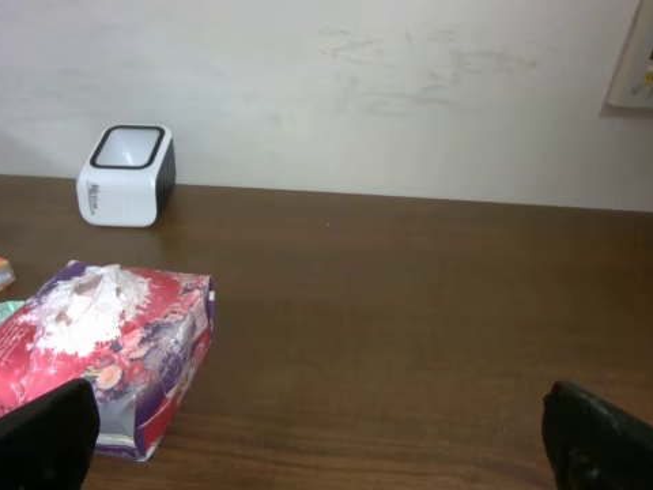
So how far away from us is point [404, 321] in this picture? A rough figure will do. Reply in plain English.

Looks like 39 cm.

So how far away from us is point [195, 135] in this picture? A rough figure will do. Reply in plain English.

Looks like 59 cm.

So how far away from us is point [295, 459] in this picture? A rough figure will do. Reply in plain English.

Looks like 27 cm.

